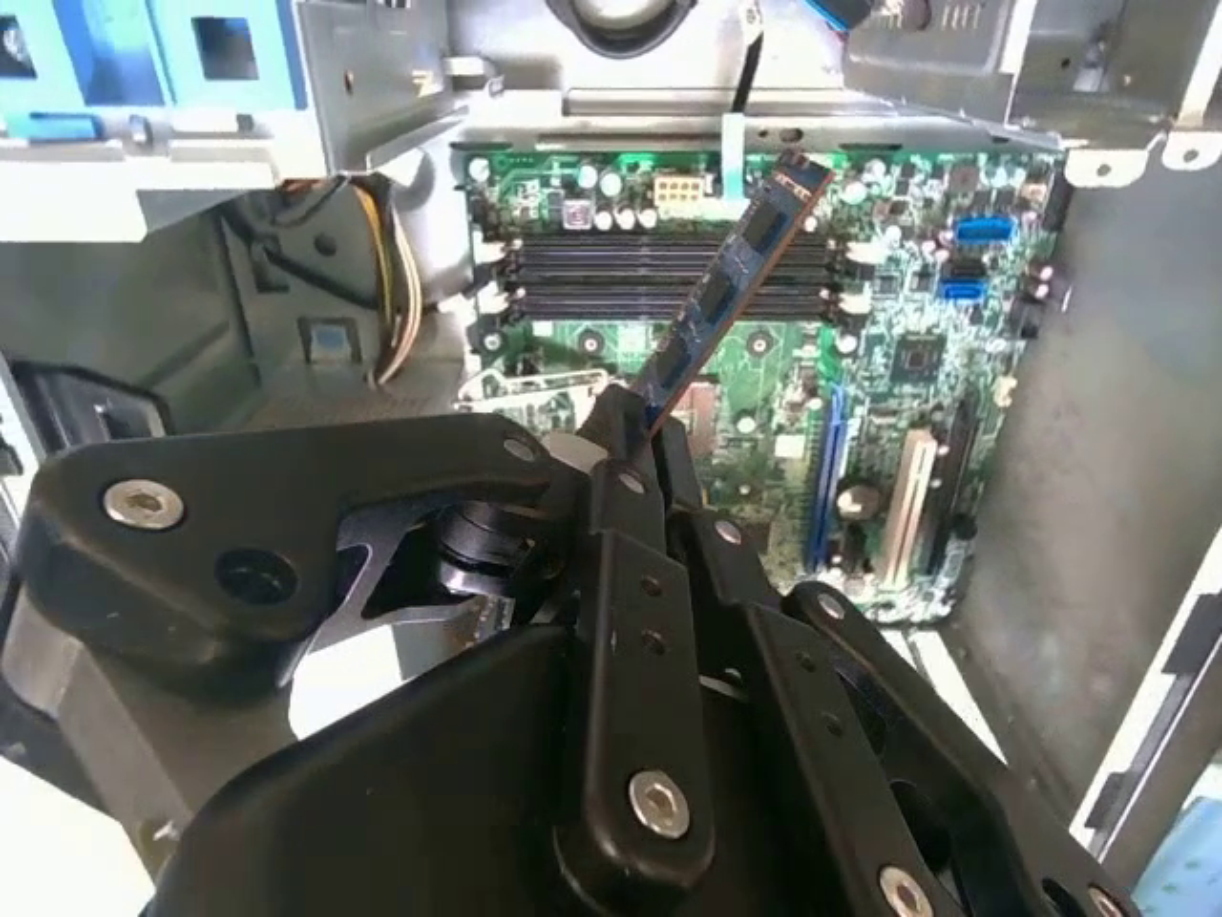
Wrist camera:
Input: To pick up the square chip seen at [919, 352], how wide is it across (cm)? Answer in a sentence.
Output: The breadth of the square chip seen at [919, 352] is about 2.2 centimeters.
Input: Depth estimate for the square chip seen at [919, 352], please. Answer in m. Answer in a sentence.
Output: The estimated depth of the square chip seen at [919, 352] from the camera is 0.337 meters.
